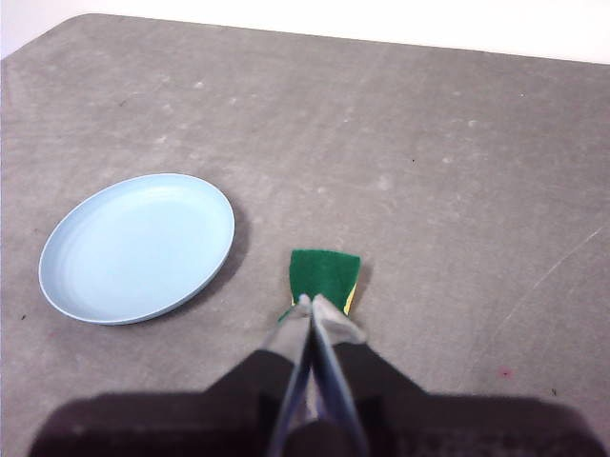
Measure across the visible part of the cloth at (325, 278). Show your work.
Real size ~ 6.3 cm
Endpoints: (289, 271), (355, 285)
Apparent size = sqrt((355 - 289)**2 + (285 - 271)**2) = 67 px
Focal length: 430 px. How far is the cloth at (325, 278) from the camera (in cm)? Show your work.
Distance from the camera = focal length * real size / apparent size = 430 * 6.3 / 67 = 40.4 cm
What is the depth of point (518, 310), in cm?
39.1
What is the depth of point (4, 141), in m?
0.639
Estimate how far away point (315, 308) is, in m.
0.122
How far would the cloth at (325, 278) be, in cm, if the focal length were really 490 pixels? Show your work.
Distance from the camera = focal length * real size / apparent size = 490 * 6.3 / 67 = 46.1 cm
